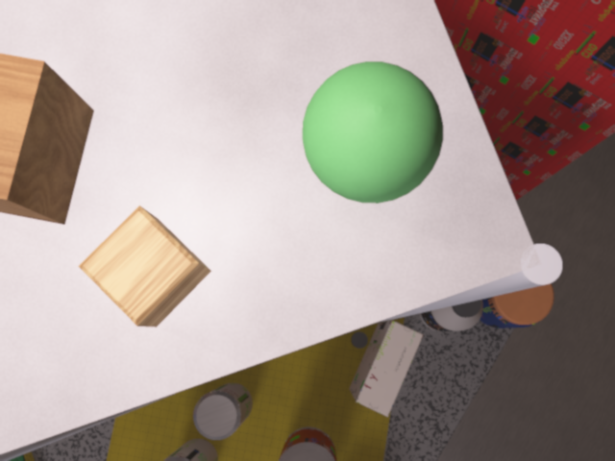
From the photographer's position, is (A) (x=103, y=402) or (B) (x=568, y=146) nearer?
(A) (x=103, y=402)

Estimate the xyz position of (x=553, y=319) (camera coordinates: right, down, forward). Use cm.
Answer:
(67.7, 24.5, 178.5)

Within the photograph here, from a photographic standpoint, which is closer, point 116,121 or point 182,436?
point 116,121

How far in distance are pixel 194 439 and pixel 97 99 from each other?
691 mm

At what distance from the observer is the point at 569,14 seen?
0.84 metres

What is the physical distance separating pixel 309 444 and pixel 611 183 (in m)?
1.47

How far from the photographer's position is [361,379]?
2.393ft

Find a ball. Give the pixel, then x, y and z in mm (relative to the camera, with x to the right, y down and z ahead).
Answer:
[372,132], at (18, -27, 177)

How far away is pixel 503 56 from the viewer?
1018mm

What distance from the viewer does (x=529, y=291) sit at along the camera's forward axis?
29.58 inches

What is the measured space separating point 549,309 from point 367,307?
600 millimetres

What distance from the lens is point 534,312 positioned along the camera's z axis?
0.75m

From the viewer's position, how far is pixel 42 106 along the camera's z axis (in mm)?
187

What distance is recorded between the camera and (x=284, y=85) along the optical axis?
22.4cm

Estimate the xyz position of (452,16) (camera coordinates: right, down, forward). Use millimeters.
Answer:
(224, -331, 1002)

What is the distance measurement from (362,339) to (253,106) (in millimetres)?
656

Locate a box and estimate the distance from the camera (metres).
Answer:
(384,366), 0.686 metres

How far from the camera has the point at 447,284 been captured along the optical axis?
0.694 feet
